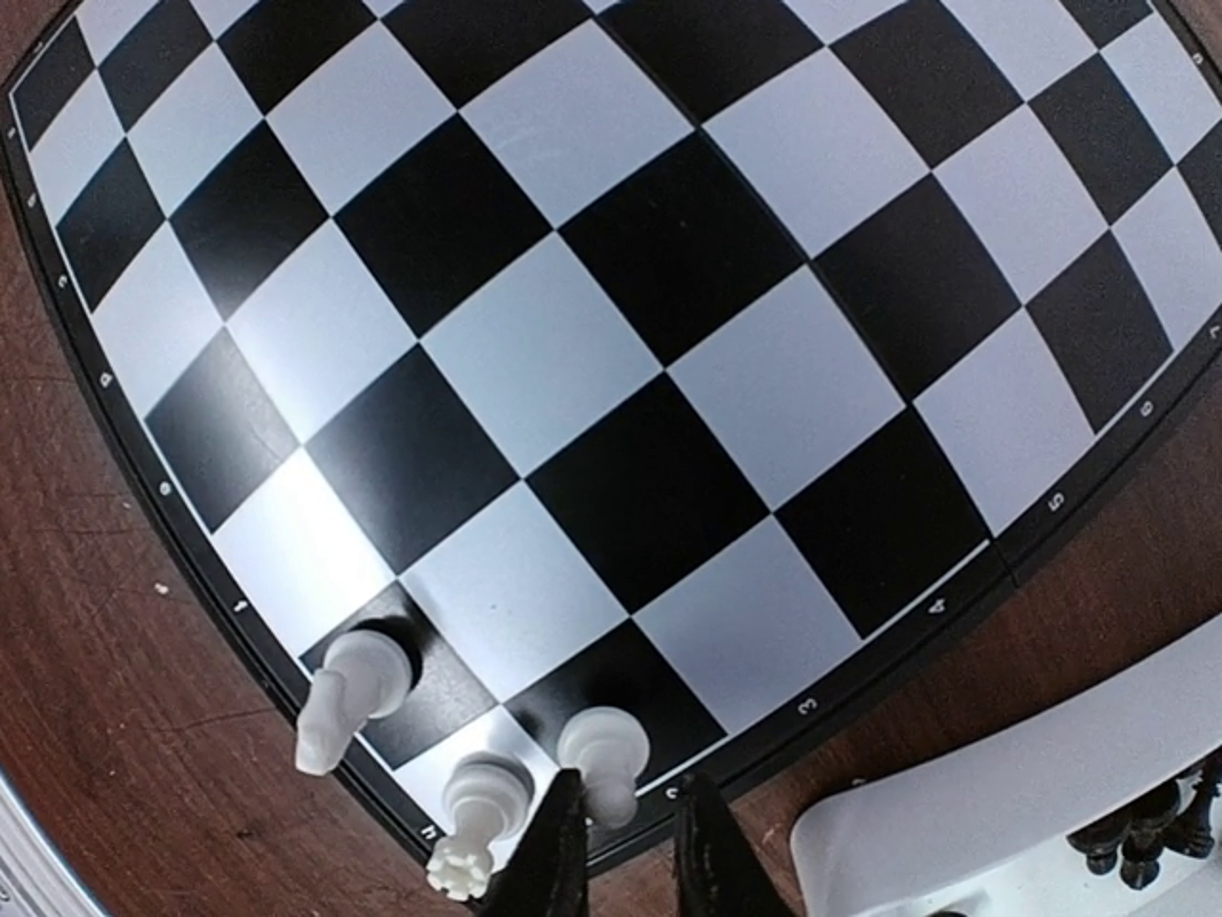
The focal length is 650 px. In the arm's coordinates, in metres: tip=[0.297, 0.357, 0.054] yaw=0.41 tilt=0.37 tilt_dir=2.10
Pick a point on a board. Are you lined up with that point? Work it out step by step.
Board: at (663, 354)
Going straight down, the gripper lands at: (630, 800)
Gap right in the picture ≈ 0.006 m
Gap up in the picture ≈ 0.071 m
Picture right, in the arm's axes = (cos(yaw), sin(yaw)) = (cos(0.41), sin(0.41)) = (0.917, 0.399)
Picture up, in the arm's axes = (-sin(yaw), cos(yaw)) = (-0.399, 0.917)
Move = gap right × picture right + gap up × picture up = 0.006 × (0.917, 0.399) + 0.071 × (-0.399, 0.917) = (-0.023, 0.068) m
New position = tip + move = (0.297, 0.357) + (-0.023, 0.068) = (0.274, 0.425) m
Length of the move = √((-0.023)² + 0.068²) = 0.072 m
Lined up (within 0.02 m)? 0.072 ≥ 0.02, so no
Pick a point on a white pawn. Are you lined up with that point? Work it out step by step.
White pawn: at (604, 744)
Going straight down, the gripper lands at: (630, 800)
Gap right in the picture ≈ -0.005 m
Gap up in the picture ≈ 0.006 m
Picture right, in the arm's axes = (cos(yaw), sin(yaw)) = (cos(0.41), sin(0.41)) = (0.917, 0.399)
Picture up, in the arm's axes = (-sin(yaw), cos(yaw)) = (-0.399, 0.917)
Move = gap right × picture right + gap up × picture up = -0.005 × (0.917, 0.399) + 0.006 × (-0.399, 0.917) = (-0.007, 0.004) m
New position = tip + move = (0.297, 0.357) + (-0.007, 0.004) = (0.290, 0.361) m
Length of the move = √((-0.007)² + 0.004²) = 0.008 m
Lined up (within 0.02 m)? 0.008 < 0.02, so yes
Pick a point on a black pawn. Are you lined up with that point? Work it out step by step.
Black pawn: at (1100, 839)
Going straight down, the gripper lands at: (630, 800)
Gap right in the picture ≈ 0.116 m
Gap up in the picture ≈ -0.045 m
Picture right, in the arm's axes = (cos(yaw), sin(yaw)) = (cos(0.41), sin(0.41)) = (0.917, 0.399)
Picture up, in the arm's axes = (-sin(yaw), cos(yaw)) = (-0.399, 0.917)
Move = gap right × picture right + gap up × picture up = 0.116 × (0.917, 0.399) + (-0.045) × (-0.399, 0.917) = (0.124, 0.005) m
New position = tip + move = (0.297, 0.357) + (0.124, 0.005) = (0.421, 0.362) m
Length of the move = √(0.124² + 0.005²) = 0.124 m
Lined up (within 0.02 m)? 0.124 ≥ 0.02, so no
